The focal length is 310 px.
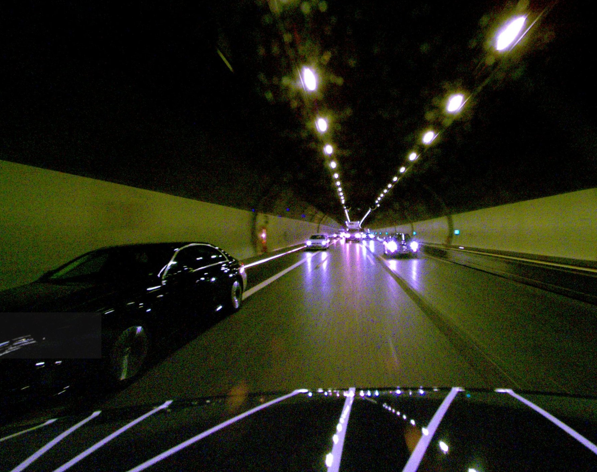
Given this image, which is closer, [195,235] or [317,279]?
[317,279]

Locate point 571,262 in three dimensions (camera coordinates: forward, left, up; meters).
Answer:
(10.45, -10.95, -1.09)

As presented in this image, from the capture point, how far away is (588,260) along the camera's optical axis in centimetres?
1070

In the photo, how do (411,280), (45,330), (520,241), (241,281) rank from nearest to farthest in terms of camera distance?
(45,330) < (241,281) < (411,280) < (520,241)

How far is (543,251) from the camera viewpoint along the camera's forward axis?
541 inches

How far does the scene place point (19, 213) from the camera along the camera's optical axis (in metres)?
7.40

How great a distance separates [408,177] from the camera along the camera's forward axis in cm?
3031

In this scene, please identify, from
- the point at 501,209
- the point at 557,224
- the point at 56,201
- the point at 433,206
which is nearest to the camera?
the point at 56,201

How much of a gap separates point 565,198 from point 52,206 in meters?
18.1

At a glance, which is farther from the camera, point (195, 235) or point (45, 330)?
point (195, 235)

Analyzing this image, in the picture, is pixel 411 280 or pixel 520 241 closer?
pixel 411 280

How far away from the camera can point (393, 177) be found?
3329 centimetres

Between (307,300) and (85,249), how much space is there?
5.82 meters

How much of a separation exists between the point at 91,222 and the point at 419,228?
4219cm

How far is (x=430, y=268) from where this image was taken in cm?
1203

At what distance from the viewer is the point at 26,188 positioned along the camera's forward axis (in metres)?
7.46

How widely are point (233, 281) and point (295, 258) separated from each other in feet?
46.3

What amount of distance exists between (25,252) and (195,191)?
21.8 feet

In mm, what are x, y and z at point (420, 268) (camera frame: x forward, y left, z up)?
(12045, -5177, -1364)

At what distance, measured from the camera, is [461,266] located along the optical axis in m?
11.7

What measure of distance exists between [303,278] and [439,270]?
206 inches

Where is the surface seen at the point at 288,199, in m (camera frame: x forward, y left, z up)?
(27.68, 0.51, 3.28)

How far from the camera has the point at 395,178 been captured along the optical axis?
32758 millimetres
